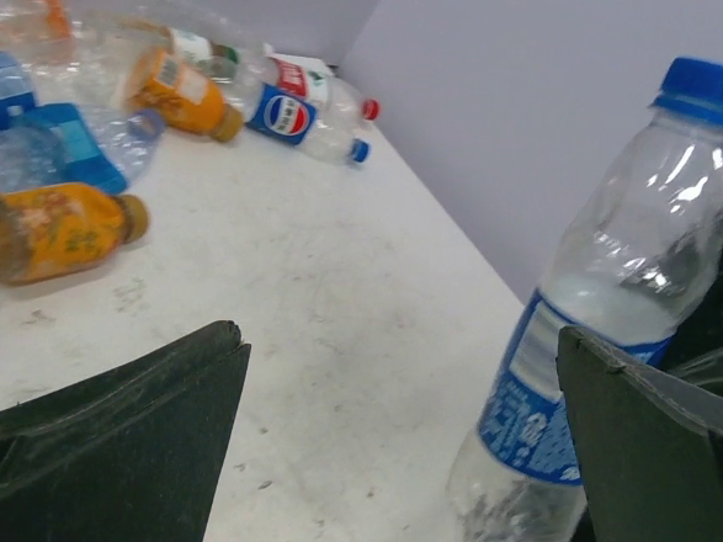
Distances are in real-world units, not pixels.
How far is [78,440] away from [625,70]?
78.1 centimetres

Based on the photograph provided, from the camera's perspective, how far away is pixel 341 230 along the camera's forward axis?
67.1 centimetres

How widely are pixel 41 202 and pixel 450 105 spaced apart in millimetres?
631

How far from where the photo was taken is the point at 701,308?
0.816 ft

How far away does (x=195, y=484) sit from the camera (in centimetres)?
12.0

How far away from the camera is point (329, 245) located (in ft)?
2.098

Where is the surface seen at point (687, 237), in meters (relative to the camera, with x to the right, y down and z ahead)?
(0.109, -0.011, 0.167)

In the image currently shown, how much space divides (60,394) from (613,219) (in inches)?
6.45

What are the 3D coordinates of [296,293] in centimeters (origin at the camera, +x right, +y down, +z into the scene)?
(-6.6, 2.4, 56.4)

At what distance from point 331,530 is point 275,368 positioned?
14.6 cm

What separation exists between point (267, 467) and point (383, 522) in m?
0.112

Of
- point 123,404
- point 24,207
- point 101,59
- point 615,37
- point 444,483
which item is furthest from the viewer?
point 615,37

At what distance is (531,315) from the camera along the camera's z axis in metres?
0.197

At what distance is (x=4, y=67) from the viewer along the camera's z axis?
45.7cm

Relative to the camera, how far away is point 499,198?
33.12 inches

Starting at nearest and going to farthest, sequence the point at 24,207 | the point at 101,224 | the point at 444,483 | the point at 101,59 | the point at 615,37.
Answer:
1. the point at 24,207
2. the point at 101,224
3. the point at 444,483
4. the point at 101,59
5. the point at 615,37

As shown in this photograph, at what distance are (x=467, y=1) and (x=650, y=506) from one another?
2.818 ft

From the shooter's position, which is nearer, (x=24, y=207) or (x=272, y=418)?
(x=24, y=207)

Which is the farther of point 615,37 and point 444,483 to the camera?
point 615,37

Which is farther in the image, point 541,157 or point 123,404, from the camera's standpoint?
point 541,157

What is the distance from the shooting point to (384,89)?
933 mm

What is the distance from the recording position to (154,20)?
2.162 feet

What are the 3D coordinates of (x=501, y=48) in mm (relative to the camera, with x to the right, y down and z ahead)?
(213, -336, 786)
